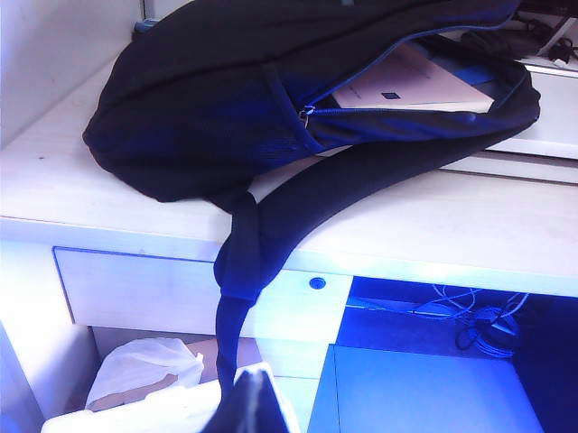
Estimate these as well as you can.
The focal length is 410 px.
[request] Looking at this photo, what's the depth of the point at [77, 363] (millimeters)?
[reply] 600mm.
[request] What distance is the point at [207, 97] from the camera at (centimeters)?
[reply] 34.5cm.
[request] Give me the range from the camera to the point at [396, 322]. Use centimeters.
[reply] 126.6cm.
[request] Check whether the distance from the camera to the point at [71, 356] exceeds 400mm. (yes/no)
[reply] Yes.
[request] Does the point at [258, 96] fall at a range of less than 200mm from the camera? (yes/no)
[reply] No.
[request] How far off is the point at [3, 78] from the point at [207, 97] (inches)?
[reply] 8.5in.
